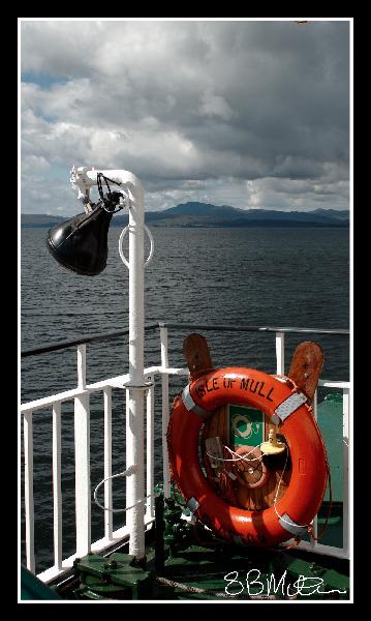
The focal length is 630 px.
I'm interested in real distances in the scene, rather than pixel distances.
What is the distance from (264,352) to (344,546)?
42.9ft

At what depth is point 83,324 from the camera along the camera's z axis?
734 inches

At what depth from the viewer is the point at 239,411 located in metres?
2.46

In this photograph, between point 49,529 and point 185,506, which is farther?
point 49,529

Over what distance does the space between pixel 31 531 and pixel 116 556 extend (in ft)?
1.06

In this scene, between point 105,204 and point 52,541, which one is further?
point 52,541

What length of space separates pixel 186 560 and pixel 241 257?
4841cm

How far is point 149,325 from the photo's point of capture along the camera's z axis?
2785 mm

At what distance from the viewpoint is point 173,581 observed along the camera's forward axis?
2357 mm

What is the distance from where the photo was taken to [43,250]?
55969 millimetres

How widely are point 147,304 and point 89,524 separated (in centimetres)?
2043

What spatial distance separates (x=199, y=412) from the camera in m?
2.47

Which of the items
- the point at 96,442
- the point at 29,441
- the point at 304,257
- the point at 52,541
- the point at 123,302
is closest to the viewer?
the point at 29,441

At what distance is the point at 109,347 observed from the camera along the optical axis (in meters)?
15.1

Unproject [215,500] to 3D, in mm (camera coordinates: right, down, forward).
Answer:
(118, 745, 2467)

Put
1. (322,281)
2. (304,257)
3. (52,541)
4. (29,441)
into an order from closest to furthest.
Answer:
(29,441) < (52,541) < (322,281) < (304,257)

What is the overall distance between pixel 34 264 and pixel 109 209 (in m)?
40.3

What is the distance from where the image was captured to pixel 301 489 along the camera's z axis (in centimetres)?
225

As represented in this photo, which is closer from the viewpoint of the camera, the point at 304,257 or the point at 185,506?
the point at 185,506

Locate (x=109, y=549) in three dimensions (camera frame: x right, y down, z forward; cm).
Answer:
(-31, 98, 257)

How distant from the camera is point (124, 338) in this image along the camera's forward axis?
14.6 m

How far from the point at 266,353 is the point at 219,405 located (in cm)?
1298

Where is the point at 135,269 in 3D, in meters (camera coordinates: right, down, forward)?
(-0.17, -0.14, 2.20)
